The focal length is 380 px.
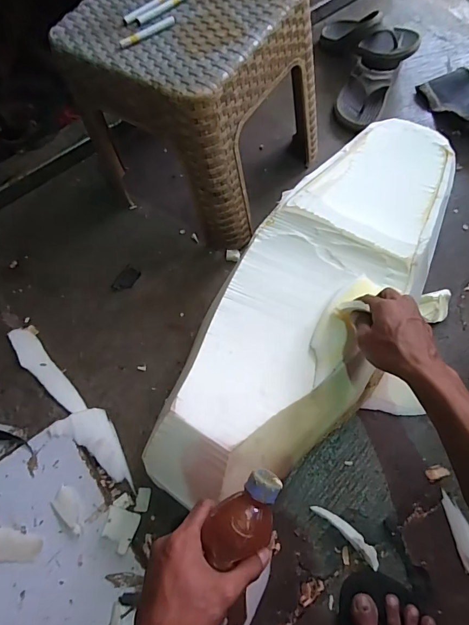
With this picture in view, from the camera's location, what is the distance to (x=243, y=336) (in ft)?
1.720

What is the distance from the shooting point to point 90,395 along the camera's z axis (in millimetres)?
649

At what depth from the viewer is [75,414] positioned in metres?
0.623

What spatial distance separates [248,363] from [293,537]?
25.8 cm

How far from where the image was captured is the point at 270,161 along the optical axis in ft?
2.615

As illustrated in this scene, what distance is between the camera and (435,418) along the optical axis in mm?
357

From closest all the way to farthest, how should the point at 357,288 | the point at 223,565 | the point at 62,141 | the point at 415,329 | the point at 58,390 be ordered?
the point at 223,565 < the point at 415,329 < the point at 357,288 < the point at 58,390 < the point at 62,141

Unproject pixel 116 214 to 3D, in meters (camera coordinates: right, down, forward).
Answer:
(-0.231, -0.192, 0.788)

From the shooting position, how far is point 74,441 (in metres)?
0.607

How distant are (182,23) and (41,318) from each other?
1.719 feet

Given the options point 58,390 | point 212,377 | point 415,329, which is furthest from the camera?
point 58,390

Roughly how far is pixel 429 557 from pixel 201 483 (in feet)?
1.105

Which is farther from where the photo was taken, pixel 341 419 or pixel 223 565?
pixel 341 419

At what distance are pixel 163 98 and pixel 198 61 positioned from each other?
0.068m

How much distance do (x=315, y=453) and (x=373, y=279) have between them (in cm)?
27.4

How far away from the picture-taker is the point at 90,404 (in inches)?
25.32

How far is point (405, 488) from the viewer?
52.4cm

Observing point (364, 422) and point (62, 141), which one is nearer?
point (364, 422)

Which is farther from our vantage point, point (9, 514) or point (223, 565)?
point (9, 514)

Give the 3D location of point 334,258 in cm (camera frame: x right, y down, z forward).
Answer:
(15.3, -8.0, 56.7)

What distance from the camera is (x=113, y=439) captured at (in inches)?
23.98

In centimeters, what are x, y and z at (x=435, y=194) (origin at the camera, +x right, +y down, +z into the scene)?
(32.5, -18.8, 59.9)

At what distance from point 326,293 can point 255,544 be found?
0.338m
